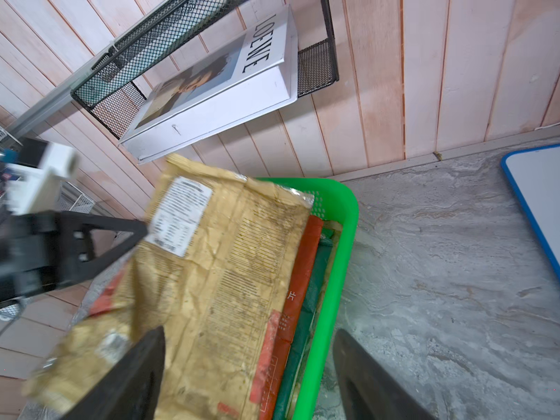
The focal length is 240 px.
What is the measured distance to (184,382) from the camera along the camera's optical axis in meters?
0.21

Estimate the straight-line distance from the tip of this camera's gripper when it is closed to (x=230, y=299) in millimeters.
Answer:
152

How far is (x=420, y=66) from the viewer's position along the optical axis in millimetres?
377

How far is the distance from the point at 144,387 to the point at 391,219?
0.42 metres

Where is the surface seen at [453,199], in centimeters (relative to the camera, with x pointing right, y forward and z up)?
(26.8, 40.8, 1.5)

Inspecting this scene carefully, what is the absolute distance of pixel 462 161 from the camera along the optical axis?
438mm

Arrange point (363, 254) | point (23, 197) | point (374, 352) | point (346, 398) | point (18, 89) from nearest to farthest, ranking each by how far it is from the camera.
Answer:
point (346, 398)
point (23, 197)
point (374, 352)
point (363, 254)
point (18, 89)

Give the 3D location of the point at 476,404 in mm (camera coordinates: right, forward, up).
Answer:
(202, 276, -189)

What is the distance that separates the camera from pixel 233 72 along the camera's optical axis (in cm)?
28.4

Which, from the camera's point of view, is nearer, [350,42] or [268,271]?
[268,271]

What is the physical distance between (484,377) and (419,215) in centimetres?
20.4

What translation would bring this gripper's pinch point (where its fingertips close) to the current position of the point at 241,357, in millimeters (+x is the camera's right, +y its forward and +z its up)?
(-26, 130, -83)

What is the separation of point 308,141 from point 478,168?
27.7 centimetres

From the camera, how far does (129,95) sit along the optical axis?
1.301 ft

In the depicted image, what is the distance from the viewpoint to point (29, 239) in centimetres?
18.1

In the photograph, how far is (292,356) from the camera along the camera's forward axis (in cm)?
32.0

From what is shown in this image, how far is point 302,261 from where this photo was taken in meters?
0.35

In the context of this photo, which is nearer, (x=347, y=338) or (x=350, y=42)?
(x=347, y=338)

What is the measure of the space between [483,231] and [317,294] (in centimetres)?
24.4

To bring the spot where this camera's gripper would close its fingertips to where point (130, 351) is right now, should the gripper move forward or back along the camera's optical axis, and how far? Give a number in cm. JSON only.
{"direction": "back", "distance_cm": 2.1}

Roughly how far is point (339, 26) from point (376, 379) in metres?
0.41

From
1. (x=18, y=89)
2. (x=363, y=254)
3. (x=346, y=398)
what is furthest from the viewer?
(x=18, y=89)

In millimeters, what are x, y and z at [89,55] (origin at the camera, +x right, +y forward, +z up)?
(-362, 398, 275)

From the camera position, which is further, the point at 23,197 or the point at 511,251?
the point at 511,251

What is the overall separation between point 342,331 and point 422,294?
311 mm

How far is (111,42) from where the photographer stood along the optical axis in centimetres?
38.0

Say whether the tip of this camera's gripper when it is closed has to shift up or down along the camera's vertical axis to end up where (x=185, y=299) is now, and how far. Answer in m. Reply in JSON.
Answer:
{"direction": "down", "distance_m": 0.035}
